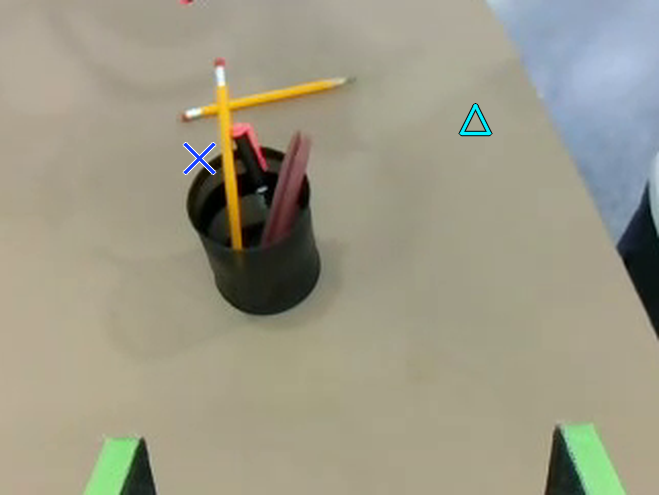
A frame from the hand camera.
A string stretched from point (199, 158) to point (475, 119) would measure 241mm.
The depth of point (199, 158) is 628mm.
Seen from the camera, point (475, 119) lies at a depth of 632mm.
